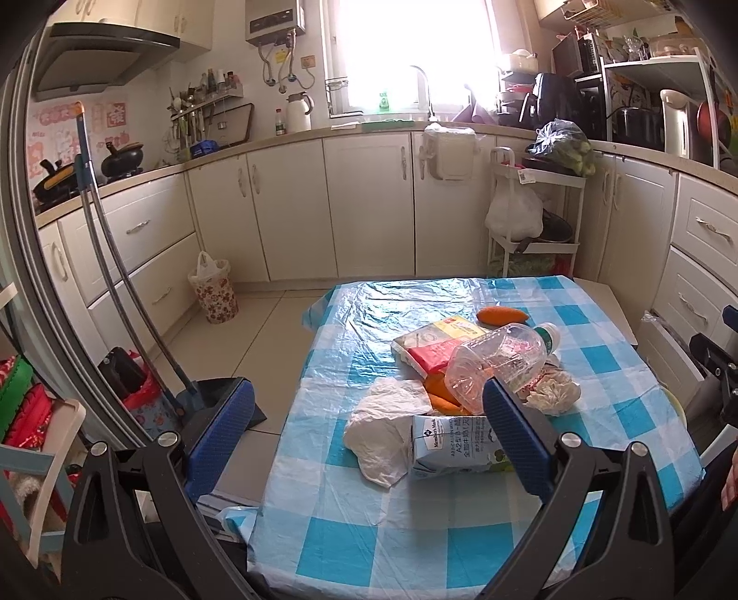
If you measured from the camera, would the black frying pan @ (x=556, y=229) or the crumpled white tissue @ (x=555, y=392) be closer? crumpled white tissue
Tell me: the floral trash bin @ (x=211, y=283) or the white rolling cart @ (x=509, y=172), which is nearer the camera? white rolling cart
